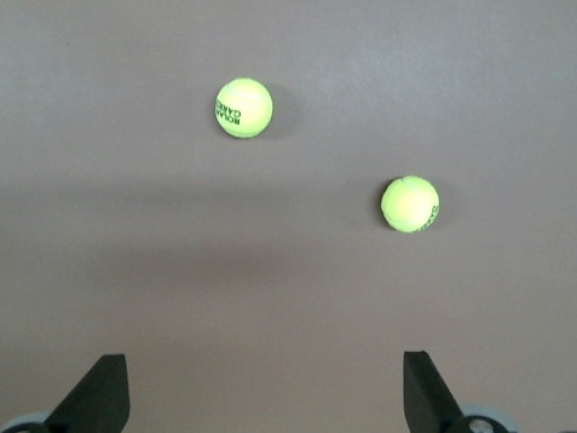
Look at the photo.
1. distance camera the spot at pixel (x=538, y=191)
59.1cm
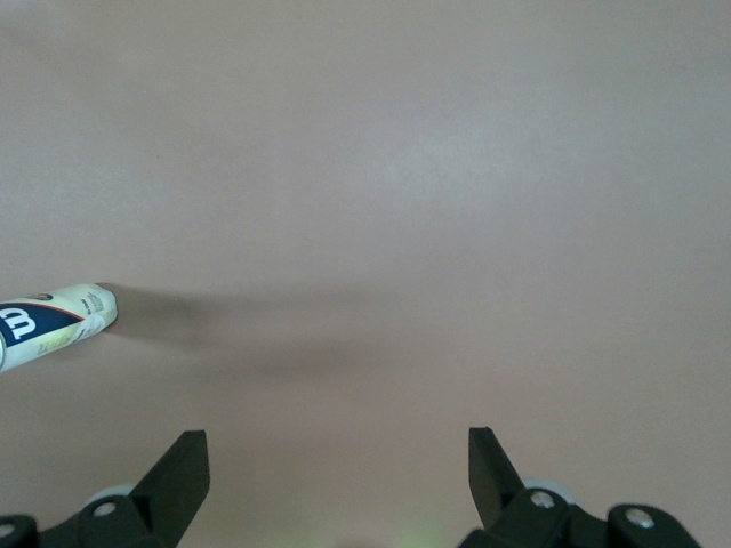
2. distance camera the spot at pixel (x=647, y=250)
61.4cm
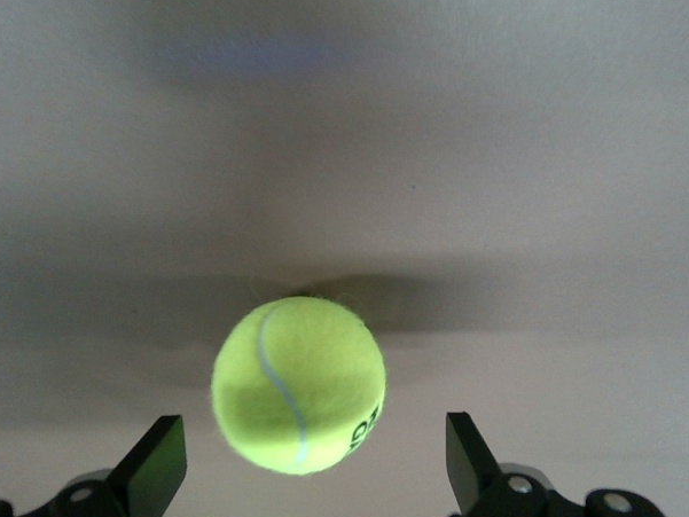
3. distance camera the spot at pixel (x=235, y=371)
15.8cm
